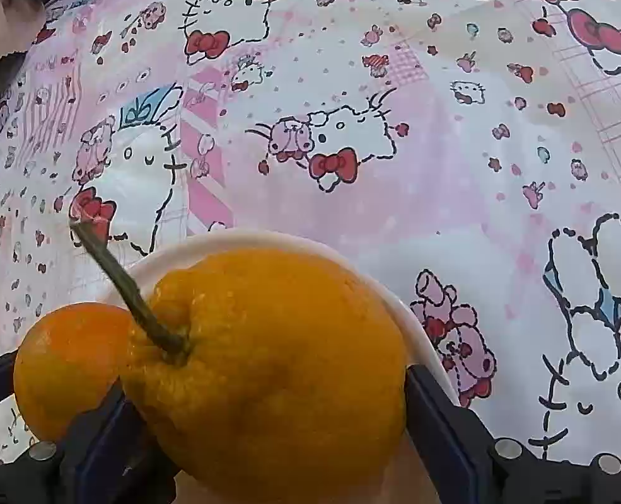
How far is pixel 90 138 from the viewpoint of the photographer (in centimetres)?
26.4

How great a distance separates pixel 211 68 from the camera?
24.1 centimetres

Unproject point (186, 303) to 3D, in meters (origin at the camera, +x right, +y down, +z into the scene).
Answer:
(-0.030, 0.012, 0.089)

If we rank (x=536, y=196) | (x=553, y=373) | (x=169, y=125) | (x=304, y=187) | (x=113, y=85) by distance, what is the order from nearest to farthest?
(x=553, y=373), (x=536, y=196), (x=304, y=187), (x=169, y=125), (x=113, y=85)

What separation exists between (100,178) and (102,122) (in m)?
0.061

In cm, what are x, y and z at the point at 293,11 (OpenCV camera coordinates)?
(-0.8, -16.7, 23.3)

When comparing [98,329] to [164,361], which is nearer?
[164,361]

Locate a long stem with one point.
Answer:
(133, 297)

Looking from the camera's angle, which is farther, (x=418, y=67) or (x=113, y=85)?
(x=113, y=85)

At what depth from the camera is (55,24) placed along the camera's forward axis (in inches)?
14.45

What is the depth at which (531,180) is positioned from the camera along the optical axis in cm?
14.5

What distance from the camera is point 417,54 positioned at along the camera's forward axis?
0.185 m

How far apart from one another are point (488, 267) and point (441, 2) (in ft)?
0.529

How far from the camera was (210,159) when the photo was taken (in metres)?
0.208

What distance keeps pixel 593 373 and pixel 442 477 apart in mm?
85

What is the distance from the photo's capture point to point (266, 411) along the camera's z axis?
0.085 metres

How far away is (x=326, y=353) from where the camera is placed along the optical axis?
9.0 cm

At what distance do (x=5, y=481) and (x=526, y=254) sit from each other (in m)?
0.179
